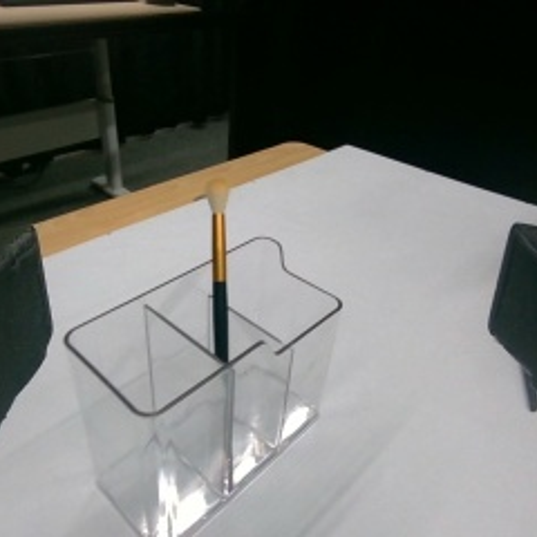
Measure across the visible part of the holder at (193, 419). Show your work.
True span ~ 13.2 cm
Edge pixels: (92, 451), (334, 330)
Span in the image = sqrt((334 - 92)**2 + (451 - 330)**2) = 271 px
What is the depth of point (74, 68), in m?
2.071
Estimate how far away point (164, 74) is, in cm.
254.5
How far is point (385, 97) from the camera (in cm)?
114.3
